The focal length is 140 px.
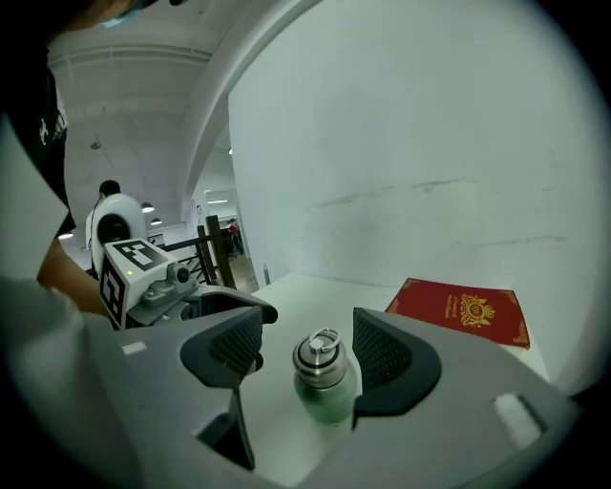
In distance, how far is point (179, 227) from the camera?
5.198 m

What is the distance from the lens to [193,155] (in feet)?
5.062

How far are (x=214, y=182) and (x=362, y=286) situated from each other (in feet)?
15.575

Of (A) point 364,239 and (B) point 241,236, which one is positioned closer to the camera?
(A) point 364,239

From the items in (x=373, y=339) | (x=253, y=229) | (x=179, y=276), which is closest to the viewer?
(x=373, y=339)

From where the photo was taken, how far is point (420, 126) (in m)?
0.238

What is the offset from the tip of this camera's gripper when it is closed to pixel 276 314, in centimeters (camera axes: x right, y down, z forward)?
(-3.0, 4.0, 5.8)

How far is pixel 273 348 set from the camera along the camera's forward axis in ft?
0.875

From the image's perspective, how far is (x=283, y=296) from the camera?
48.3 cm

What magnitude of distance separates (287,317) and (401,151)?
530 millimetres

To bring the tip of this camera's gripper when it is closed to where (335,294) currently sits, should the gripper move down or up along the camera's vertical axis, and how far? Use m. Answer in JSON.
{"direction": "down", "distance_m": 0.121}

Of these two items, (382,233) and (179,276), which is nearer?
(179,276)

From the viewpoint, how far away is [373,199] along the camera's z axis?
37.1 cm

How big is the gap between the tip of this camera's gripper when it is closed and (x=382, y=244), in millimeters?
358

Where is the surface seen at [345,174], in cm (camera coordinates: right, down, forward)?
(11.9, -19.8, 40.7)

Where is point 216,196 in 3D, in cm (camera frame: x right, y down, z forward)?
(-285.9, -138.0, 405.4)

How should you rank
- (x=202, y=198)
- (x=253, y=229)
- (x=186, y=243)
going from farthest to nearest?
(x=202, y=198) > (x=186, y=243) > (x=253, y=229)

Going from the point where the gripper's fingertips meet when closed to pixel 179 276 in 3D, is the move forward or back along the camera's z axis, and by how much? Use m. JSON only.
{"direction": "forward", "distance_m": 0.025}

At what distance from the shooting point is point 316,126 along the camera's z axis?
16.49 inches

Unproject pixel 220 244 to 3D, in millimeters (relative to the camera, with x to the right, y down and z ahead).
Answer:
(-1164, 62, 1781)

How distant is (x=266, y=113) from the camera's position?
55.0 centimetres

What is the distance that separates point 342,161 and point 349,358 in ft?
1.613

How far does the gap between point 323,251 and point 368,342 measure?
1.519ft

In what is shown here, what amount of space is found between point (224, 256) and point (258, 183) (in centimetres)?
151.0

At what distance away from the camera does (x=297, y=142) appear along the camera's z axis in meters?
0.487

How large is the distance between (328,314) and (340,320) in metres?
0.039

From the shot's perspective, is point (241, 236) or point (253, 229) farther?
point (241, 236)
